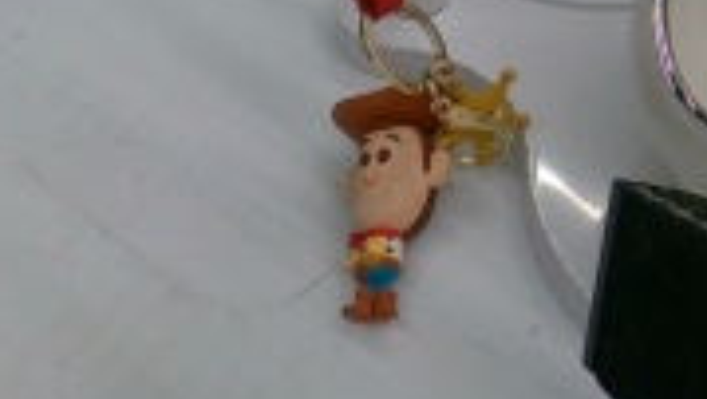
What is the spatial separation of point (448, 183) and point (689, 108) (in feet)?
0.30

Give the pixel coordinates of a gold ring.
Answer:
(400,37)

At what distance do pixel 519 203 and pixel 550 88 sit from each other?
3.8 cm

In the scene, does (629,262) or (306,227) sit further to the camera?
(306,227)

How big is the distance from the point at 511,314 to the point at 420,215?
0.04 m

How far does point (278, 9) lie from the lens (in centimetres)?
34.6

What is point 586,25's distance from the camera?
29.7 cm

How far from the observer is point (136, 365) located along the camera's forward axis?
0.789ft

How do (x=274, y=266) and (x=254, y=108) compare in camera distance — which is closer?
(x=274, y=266)

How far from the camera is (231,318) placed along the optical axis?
249 millimetres

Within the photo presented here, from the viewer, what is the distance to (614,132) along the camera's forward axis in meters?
0.27

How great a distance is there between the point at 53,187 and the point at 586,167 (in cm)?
17.1

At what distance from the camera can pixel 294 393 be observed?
0.23 meters

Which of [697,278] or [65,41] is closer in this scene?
[697,278]

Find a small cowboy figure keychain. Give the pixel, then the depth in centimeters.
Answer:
(389, 191), 24.9 centimeters

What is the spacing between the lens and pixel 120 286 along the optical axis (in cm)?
26.0

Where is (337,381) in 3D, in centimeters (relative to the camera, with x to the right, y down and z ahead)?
(-0.5, 4.8, 23.4)

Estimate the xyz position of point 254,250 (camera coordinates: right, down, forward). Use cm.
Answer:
(-3.1, 1.6, 26.5)

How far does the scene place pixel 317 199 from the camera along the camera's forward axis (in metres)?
0.28
